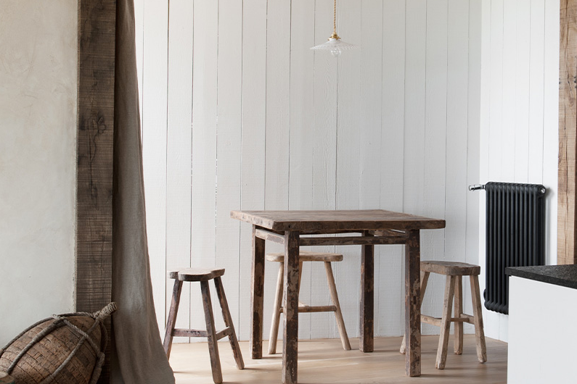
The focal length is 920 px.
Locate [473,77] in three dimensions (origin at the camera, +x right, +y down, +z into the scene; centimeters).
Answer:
(131, -81, 646)

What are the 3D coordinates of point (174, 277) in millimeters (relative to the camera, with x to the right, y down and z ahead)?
(-612, 459, 5033)

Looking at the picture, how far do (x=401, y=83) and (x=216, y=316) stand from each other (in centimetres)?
203

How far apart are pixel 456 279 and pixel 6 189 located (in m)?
2.63

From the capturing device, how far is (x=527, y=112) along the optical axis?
5.92 meters

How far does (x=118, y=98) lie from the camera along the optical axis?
4411 mm

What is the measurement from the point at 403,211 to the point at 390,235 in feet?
4.41

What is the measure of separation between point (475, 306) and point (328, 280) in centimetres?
102

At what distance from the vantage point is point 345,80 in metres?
6.27

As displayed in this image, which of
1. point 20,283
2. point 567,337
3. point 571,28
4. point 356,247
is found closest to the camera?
point 567,337

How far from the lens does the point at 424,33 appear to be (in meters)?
6.37

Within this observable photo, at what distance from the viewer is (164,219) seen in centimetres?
598

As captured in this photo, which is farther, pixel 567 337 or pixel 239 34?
pixel 239 34

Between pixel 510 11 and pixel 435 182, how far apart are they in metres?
1.28

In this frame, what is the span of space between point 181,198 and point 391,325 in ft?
5.54

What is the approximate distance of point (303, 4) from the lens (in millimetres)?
6190

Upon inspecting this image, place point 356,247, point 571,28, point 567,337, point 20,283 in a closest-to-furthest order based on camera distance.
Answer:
1. point 567,337
2. point 20,283
3. point 571,28
4. point 356,247

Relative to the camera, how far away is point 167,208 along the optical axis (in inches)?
236

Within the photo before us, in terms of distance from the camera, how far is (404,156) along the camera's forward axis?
638 cm

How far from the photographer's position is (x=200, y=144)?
604 cm

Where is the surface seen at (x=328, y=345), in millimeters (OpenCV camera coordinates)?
(260, 996, 5979)

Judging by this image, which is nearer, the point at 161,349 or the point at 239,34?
the point at 161,349

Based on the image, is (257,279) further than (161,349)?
Yes
